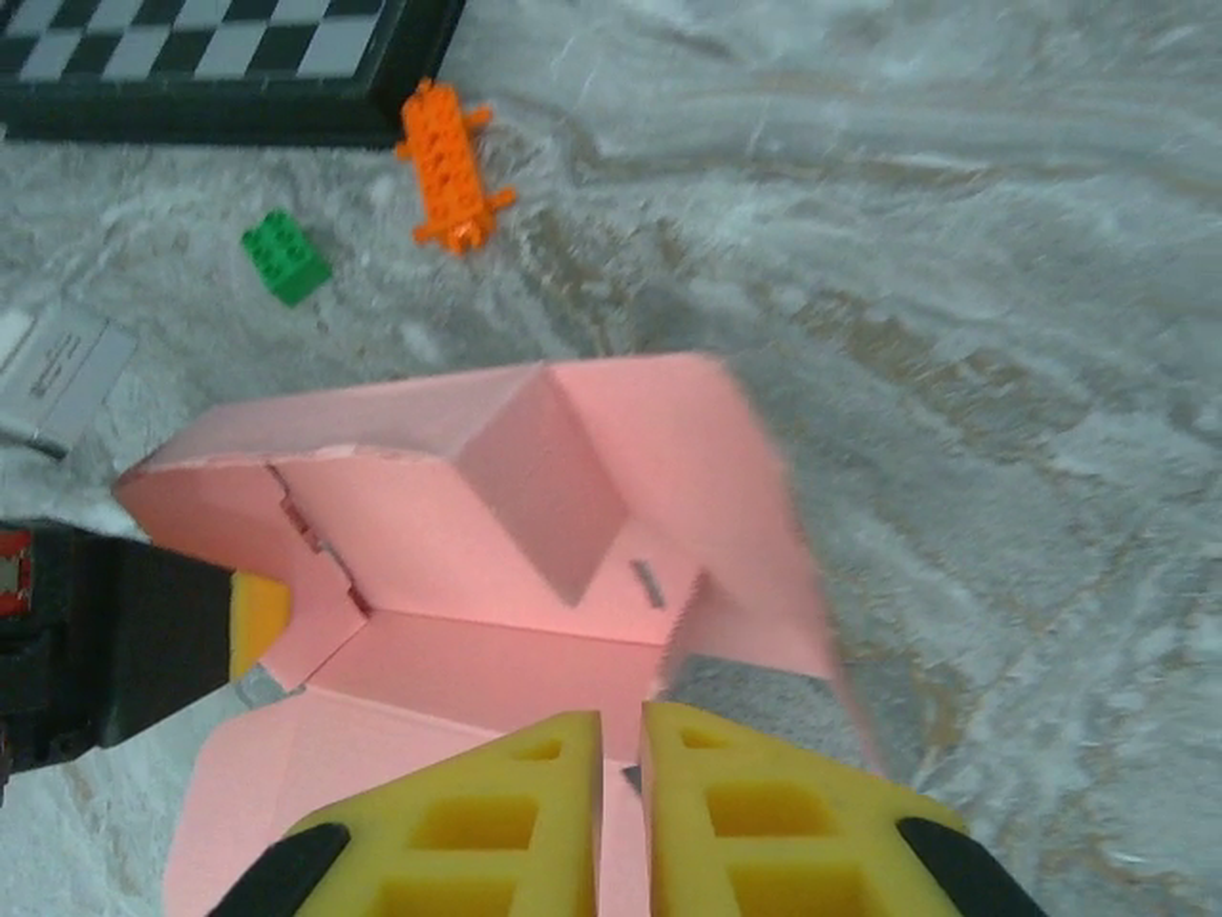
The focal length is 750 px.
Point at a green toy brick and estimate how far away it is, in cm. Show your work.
Position in the image: (291, 266)
Edges: (259, 225), (310, 292)
Apparent size = √((310 − 259)² + (292 − 225)²) = 84 px
True size ≈ 4.9 cm
Distance = focal length × true size / apparent size = 750 × 4.9 / 84 = 43.8 cm
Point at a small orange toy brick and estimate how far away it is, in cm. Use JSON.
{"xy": [461, 214], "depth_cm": 38.6}
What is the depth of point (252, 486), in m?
0.244
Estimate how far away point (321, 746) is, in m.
0.258
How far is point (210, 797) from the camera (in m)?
0.268
